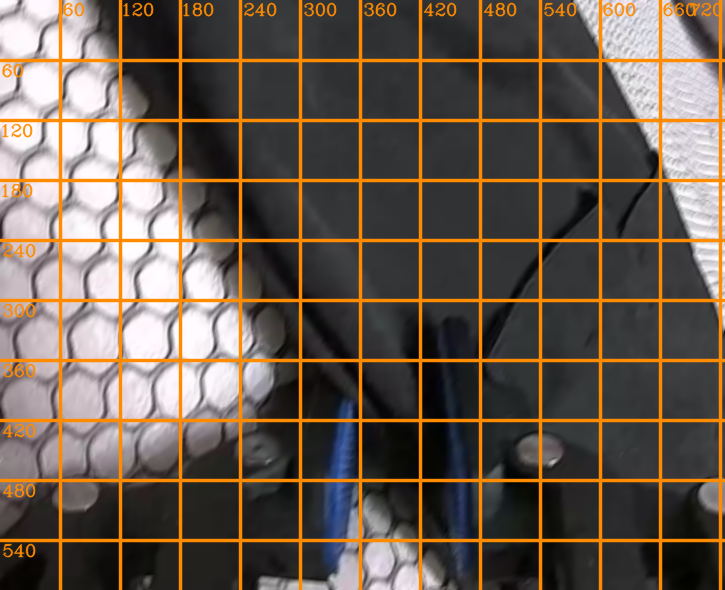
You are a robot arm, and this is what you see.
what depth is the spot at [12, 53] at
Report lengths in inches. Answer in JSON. {"value_in": 4.4}
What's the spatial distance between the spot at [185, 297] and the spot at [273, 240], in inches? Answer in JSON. {"value_in": 1.1}
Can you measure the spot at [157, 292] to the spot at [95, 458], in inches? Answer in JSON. {"value_in": 1.6}
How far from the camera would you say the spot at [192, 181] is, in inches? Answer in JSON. {"value_in": 5.6}
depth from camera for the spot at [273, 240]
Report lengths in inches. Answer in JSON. {"value_in": 4.9}
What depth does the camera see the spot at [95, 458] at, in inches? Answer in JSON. {"value_in": 4.6}
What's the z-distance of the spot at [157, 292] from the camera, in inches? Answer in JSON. {"value_in": 5.2}
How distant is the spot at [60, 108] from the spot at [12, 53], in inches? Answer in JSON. {"value_in": 0.7}
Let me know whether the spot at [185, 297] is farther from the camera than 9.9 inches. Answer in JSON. {"value": false}
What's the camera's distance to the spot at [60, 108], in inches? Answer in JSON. {"value_in": 4.7}
